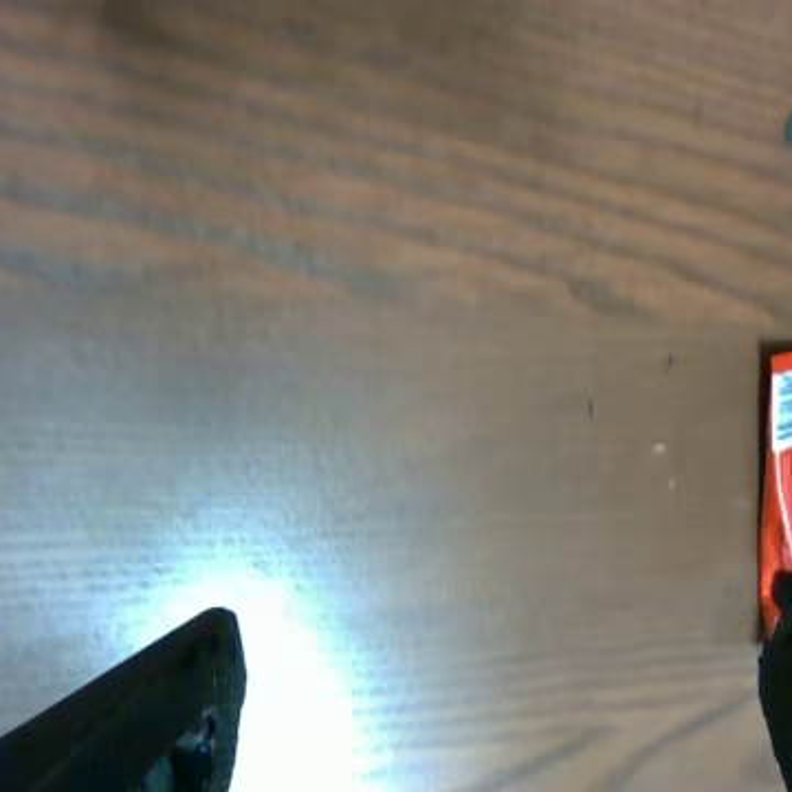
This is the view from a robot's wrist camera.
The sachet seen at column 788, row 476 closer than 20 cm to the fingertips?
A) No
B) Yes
A
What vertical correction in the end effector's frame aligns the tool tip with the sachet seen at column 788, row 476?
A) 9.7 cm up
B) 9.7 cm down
B
